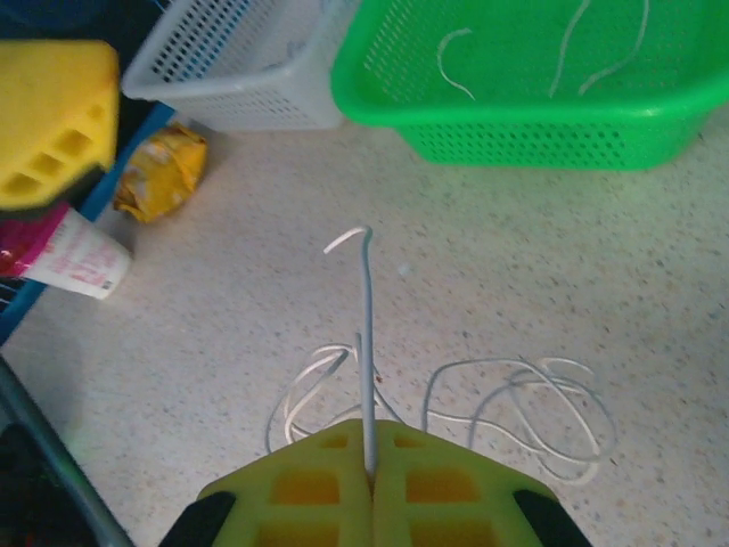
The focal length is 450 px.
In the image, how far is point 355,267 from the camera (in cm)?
36.2

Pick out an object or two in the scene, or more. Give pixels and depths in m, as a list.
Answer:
- pink-and-white cup (68, 256): 0.436 m
- yellow packet (160, 171): 0.480 m

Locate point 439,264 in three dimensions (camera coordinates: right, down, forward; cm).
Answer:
(5.4, -1.0, 32.9)

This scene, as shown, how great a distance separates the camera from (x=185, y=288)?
0.443 m

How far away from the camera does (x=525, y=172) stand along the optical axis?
33.2 cm

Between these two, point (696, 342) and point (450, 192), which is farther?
point (450, 192)

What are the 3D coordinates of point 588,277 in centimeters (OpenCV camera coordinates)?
(13.9, 0.0, 27.9)

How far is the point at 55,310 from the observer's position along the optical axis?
1.743ft

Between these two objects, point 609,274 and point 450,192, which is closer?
point 609,274

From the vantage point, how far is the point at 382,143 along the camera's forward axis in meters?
0.411

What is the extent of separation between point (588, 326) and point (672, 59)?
20.7 cm

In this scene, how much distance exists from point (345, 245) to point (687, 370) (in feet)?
0.813

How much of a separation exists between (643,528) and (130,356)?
429 mm

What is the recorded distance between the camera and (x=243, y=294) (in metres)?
0.404

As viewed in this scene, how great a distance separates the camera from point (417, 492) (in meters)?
0.071

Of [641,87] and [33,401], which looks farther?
[33,401]

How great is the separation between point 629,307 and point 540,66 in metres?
0.217

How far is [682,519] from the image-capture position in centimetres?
21.1
